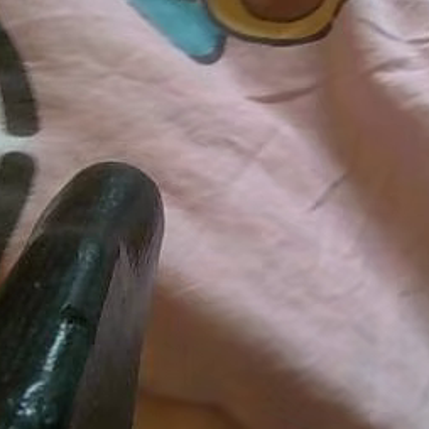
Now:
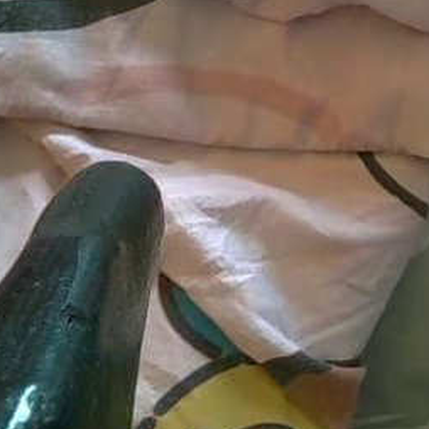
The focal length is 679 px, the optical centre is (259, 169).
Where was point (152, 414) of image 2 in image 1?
out of view
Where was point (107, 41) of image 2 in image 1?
out of view
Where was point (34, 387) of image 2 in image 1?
on the gripper
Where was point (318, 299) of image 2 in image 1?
out of view
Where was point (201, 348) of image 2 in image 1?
out of view
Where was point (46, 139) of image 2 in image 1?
out of view
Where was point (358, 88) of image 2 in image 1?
out of view
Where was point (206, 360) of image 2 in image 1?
out of view
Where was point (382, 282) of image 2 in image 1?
out of view
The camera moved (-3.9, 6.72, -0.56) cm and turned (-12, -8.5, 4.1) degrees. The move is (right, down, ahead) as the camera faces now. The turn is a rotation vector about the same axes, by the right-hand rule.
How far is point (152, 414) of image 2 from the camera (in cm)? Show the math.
Same point in image 1: out of view, so can't triangulate
Depth by eye: about 19.5 cm
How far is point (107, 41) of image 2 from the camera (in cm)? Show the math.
Same point in image 1: out of view, so can't triangulate
Depth by eye: about 20.9 cm
